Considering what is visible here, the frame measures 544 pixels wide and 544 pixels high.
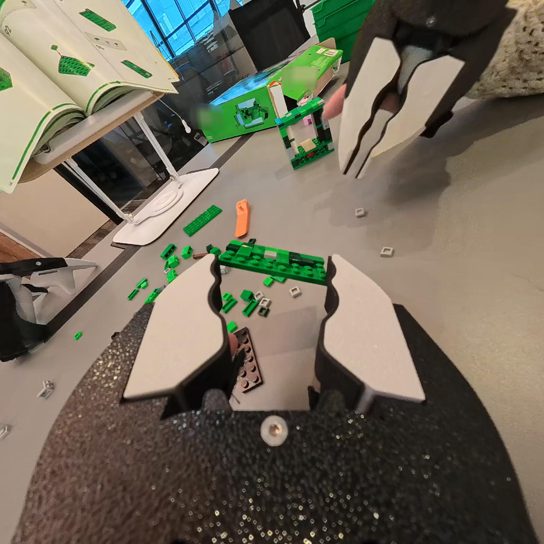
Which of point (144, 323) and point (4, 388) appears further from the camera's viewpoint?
point (4, 388)

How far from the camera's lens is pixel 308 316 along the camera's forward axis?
7.01 inches

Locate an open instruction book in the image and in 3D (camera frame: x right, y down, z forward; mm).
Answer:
(73, 67), at (-259, -266, 298)

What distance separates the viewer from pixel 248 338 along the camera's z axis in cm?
18.3

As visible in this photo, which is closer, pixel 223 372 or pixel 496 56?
pixel 223 372

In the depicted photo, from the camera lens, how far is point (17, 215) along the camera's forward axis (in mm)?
2618

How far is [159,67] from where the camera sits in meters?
0.394

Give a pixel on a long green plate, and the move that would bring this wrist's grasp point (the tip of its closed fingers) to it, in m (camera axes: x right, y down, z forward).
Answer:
(203, 220), offset (-0.107, -0.070, 0.208)

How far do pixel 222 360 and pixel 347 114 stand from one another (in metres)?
0.208

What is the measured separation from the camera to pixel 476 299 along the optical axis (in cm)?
13.9

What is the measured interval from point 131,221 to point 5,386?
29.7cm

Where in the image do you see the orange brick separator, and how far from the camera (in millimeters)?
(242, 218), 303 millimeters

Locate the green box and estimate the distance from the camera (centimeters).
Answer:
(244, 114), 52.7 centimeters

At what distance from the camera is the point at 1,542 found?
162 millimetres

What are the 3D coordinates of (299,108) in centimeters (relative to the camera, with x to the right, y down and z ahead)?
(3.6, -21.6, 30.2)

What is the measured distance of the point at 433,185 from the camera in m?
0.212

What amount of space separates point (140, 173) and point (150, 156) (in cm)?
93.6

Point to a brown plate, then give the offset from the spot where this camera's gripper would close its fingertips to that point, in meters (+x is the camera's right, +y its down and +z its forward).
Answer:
[250, 362], offset (-0.017, 0.076, 0.027)

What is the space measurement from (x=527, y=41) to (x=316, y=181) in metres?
0.204

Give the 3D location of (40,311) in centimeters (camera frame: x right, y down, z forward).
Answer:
(-39.8, 6.8, 39.2)

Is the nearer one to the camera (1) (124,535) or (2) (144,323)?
(1) (124,535)

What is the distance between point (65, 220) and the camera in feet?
9.702
